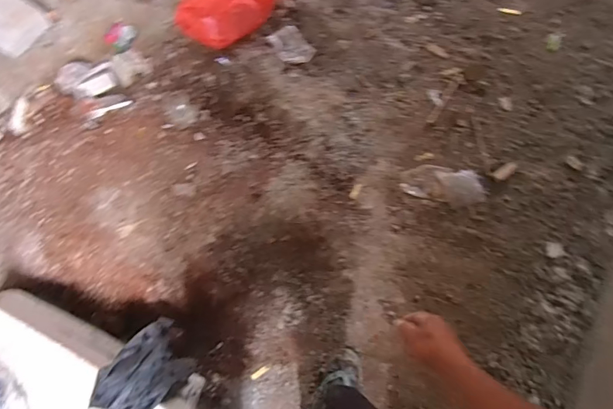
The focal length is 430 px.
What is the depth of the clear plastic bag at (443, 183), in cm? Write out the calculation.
Endpoints: (399, 183), (487, 195)
Physical size ~ 30.3 cm
Apparent size = sqrt((487 - 399)**2 + (195 - 183)**2) = 89 px
Depth = focal length * physical size / apparent size = 430 * 30.3 / 89 = 146.4 cm
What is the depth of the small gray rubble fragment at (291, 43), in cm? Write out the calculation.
Endpoints: (277, 30), (306, 64)
Physical size ~ 16.3 cm
Apparent size = sqrt((306 - 277)**2 + (64 - 30)**2) = 45 px
Depth = focal length * physical size / apparent size = 430 * 16.3 / 45 = 155.8 cm
